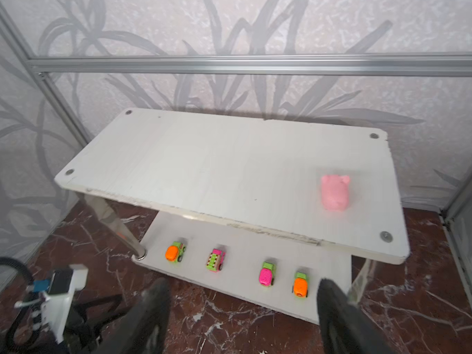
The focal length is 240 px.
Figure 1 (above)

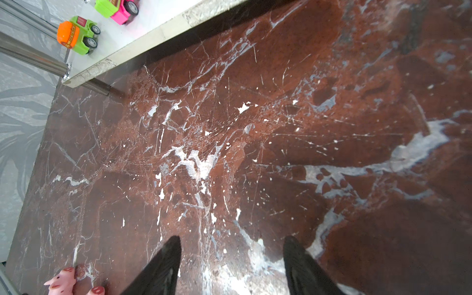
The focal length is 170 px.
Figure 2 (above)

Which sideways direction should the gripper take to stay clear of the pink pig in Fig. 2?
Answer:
right
